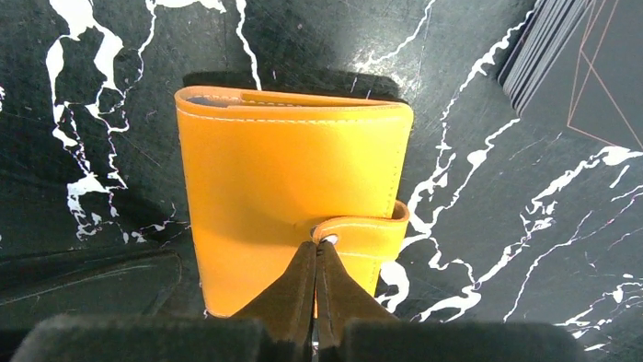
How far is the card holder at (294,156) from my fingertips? The distance separating the card holder from the fingertips is 3.8 cm.
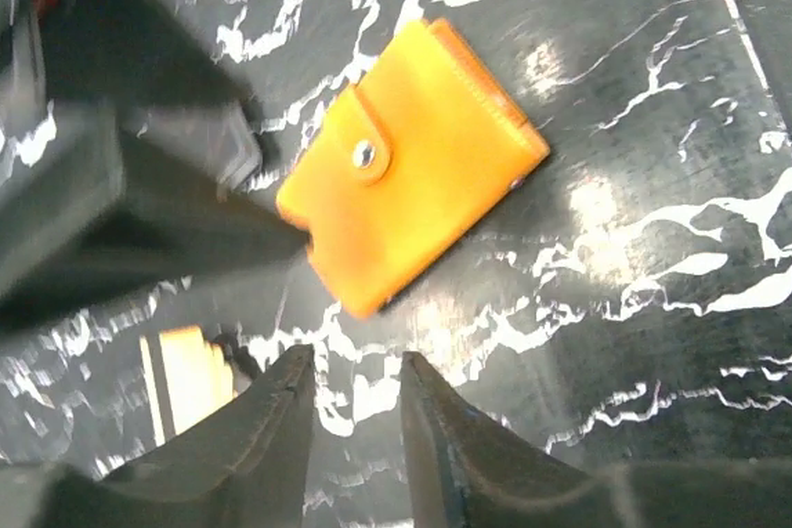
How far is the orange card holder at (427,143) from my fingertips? The distance separating the orange card holder from the fingertips is 11.7 cm.
